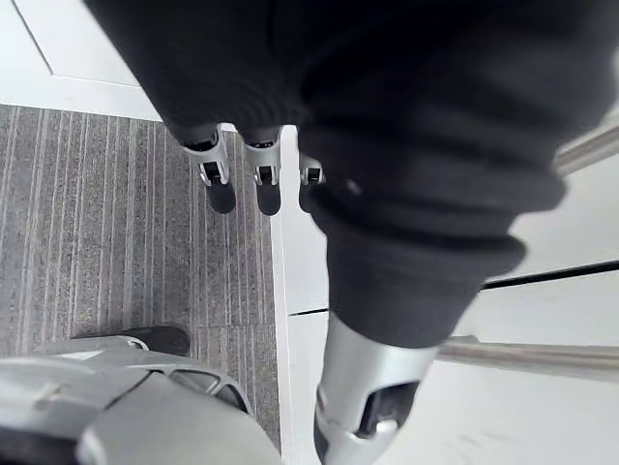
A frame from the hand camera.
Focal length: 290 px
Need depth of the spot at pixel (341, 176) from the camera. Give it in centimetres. 6.5
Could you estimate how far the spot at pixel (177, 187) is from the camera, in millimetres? 576
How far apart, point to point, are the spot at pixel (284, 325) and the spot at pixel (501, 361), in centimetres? 46.0
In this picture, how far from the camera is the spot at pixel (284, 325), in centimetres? 53.3
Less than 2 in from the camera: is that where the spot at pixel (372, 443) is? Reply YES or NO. NO
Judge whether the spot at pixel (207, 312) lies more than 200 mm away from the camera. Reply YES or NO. YES
